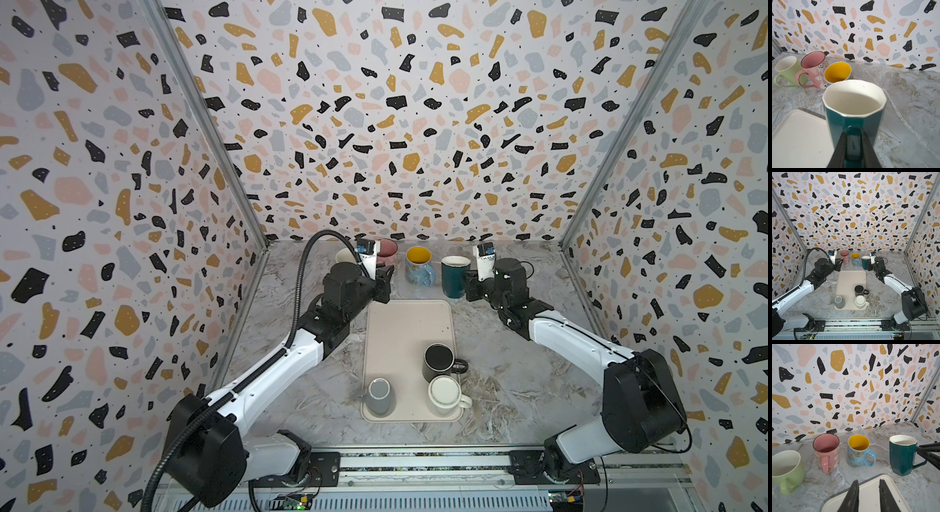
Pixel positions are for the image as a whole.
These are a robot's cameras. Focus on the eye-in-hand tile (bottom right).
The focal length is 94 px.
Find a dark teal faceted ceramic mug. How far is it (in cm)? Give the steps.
Position in the image: (902, 456)
Endpoints: (889, 460), (916, 447)
Span in the image = √((916 - 889)² + (460 - 447)²) = 30 px
True span ≈ 9.1 cm
Distance from the camera = focal length · true span / span in the image = 94 · 9.1 / 30 = 28.5 cm
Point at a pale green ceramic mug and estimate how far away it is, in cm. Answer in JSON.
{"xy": [795, 475], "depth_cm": 27.9}
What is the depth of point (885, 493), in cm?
7.3
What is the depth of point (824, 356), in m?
0.335
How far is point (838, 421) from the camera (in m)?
0.522
